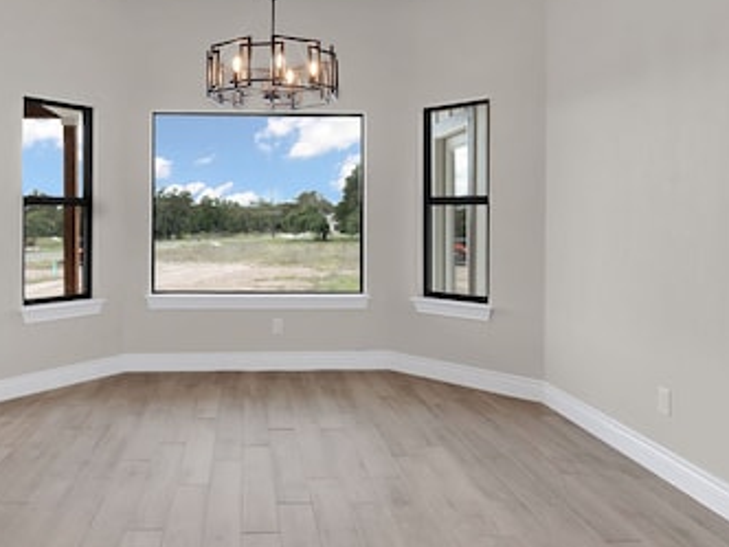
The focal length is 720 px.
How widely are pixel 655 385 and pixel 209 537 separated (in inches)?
88.1

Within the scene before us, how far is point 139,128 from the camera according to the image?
5.32 m

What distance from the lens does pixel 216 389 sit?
5020 mm

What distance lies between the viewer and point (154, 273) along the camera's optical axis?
553 cm

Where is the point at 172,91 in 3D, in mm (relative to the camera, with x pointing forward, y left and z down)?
(5351, 1500, -1420)

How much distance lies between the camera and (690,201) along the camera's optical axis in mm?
3374

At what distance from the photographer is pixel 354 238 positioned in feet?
19.0

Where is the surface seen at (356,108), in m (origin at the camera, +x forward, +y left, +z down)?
(5.60, 0.08, -1.30)

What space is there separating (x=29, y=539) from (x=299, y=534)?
104 cm

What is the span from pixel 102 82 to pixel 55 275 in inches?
58.6

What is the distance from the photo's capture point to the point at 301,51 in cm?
557

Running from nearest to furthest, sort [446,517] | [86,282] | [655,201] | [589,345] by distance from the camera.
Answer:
[446,517] → [655,201] → [589,345] → [86,282]

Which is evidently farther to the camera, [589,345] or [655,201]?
[589,345]

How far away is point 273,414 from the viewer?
14.7 feet

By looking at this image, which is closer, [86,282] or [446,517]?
[446,517]

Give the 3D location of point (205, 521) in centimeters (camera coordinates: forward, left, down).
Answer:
(291, 65, 100)

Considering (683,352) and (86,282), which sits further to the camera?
(86,282)

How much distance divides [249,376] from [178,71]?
2.42 m

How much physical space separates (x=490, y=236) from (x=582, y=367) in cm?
115

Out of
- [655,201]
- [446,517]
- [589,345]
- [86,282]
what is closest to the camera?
[446,517]

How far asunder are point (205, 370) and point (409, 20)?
10.3 feet

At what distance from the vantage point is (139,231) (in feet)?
17.7

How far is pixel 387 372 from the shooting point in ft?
18.7
